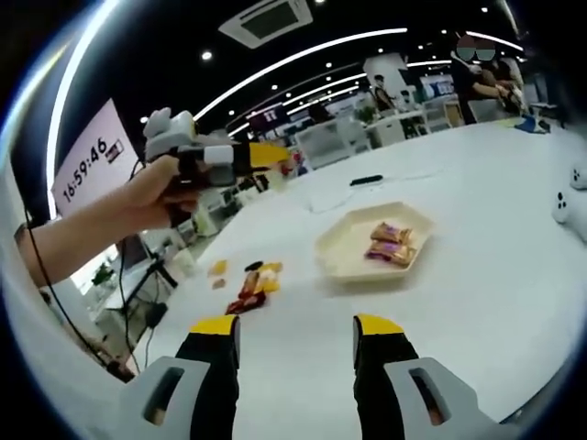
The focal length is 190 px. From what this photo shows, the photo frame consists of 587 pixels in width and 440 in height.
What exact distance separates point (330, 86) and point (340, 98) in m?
0.485

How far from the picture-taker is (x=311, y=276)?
1.136 feet

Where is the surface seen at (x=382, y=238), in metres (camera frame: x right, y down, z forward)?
(0.148, 0.020, 0.312)

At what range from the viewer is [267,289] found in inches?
14.02

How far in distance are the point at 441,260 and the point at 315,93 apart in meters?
6.003

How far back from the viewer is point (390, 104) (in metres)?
3.052

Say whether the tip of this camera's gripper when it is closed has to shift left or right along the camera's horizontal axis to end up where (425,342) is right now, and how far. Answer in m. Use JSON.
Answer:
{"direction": "right", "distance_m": 0.130}

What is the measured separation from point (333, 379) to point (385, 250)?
0.660 feet

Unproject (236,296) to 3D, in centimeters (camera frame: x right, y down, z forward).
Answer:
(-13.1, 15.0, 38.8)

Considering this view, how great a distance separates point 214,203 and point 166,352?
3755 mm

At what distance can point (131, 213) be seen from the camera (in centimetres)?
15.7

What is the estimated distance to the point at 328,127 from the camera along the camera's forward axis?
5.401 feet

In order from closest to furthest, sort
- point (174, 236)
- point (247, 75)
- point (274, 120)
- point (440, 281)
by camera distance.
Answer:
point (440, 281) < point (274, 120) < point (247, 75) < point (174, 236)

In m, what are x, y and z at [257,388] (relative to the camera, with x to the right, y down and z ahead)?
(-0.051, 0.209, 0.183)

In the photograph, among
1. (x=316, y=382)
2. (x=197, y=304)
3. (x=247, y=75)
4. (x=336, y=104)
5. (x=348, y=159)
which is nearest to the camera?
(x=316, y=382)

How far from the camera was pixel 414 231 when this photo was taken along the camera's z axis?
11.90 inches

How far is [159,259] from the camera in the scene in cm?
66.4

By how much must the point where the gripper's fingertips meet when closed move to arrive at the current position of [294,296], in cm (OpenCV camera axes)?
(-1.5, 6.3, 19.0)

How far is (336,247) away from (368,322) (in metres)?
0.293

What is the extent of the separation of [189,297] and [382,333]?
21.44 inches

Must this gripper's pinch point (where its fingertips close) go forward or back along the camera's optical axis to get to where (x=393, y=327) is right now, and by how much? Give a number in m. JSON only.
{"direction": "back", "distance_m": 0.046}

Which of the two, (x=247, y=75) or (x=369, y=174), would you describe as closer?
(x=369, y=174)

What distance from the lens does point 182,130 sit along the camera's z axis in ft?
0.604

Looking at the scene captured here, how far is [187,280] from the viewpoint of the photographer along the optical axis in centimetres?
57.5

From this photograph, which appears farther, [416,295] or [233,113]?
[233,113]

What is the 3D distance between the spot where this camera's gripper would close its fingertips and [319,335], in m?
0.136

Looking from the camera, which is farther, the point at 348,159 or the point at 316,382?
the point at 348,159
